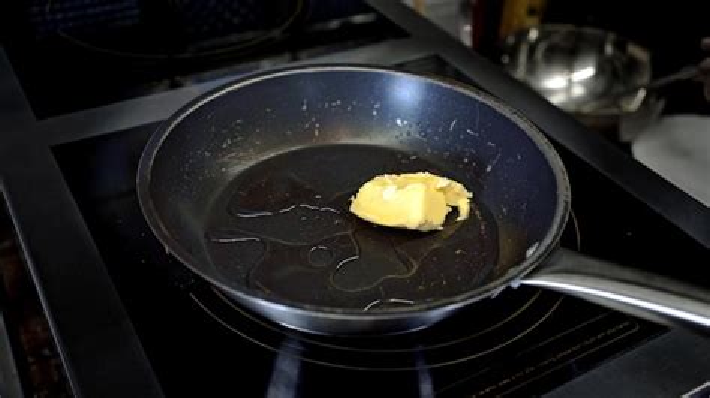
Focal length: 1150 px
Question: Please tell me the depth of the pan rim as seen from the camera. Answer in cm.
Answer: 58.6 cm.

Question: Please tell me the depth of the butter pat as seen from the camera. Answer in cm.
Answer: 70.2 cm.

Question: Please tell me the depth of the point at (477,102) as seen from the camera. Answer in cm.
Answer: 75.2 cm.

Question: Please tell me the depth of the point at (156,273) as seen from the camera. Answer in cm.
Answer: 67.7 cm.

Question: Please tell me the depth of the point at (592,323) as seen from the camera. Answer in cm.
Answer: 65.2 cm.

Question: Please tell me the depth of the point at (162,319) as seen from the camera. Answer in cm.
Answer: 64.8 cm.

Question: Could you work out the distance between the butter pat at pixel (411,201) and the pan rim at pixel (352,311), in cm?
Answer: 13.4 cm.

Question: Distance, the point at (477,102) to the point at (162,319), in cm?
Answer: 25.1 cm.

